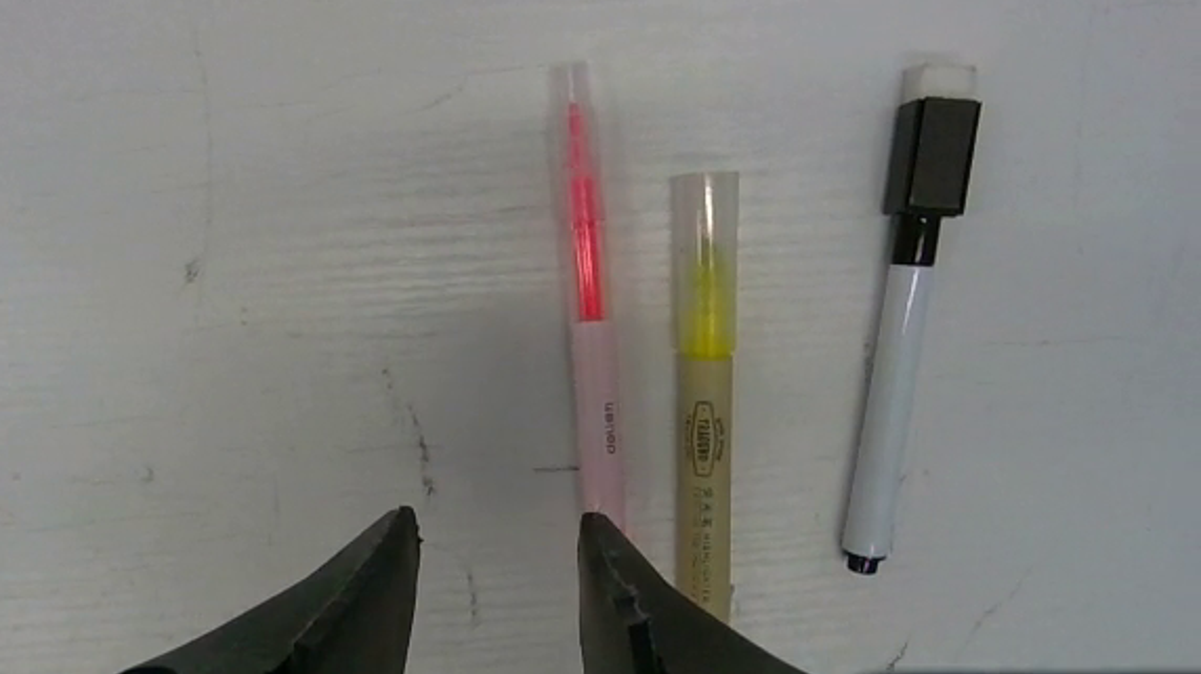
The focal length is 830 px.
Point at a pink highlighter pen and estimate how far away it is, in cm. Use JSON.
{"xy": [582, 217], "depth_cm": 18.2}
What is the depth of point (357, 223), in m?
0.18
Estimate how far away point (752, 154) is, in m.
0.18
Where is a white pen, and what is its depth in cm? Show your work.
Location: (937, 114)
Edge pixels: (867, 574), (945, 66)
Size in pixels = sqrt((945 - 867)^2 + (574 - 66)^2) = 514 px
True size: about 11.1 cm
Distance = focal length * true size / size in pixels = 830 * 11.1 / 514 = 17.9 cm
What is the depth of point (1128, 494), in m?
0.19
